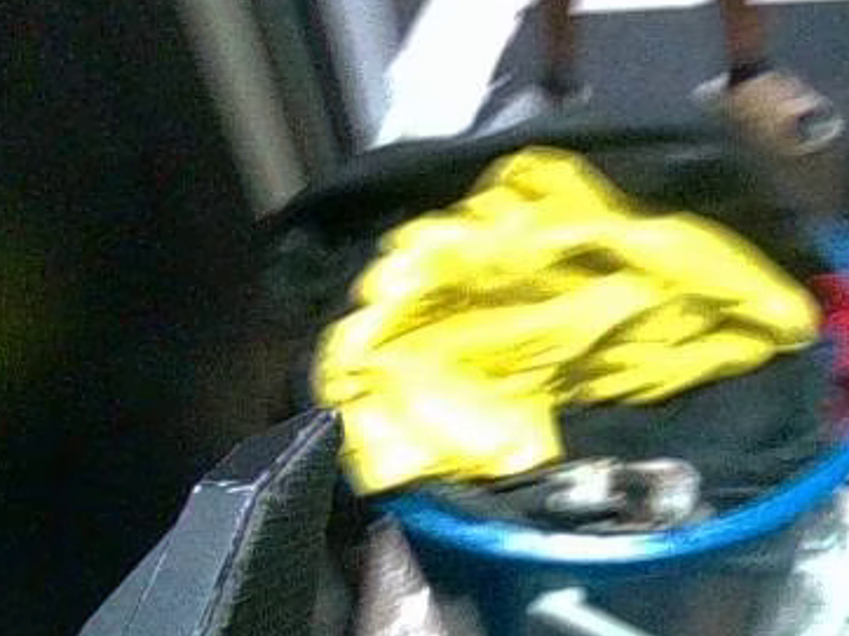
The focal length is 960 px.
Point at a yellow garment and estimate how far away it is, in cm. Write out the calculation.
Pixel: (519, 301)
Edge pixels: (324, 404), (716, 223)
Apparent size = √((716 - 324)² + (404 - 223)²) = 432 px
True size ≈ 20.7 cm
Distance = focal length · true size / apparent size = 960 · 20.7 / 432 = 46.0 cm
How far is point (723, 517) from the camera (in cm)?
39.0
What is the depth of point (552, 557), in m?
0.382
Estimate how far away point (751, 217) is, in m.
0.469
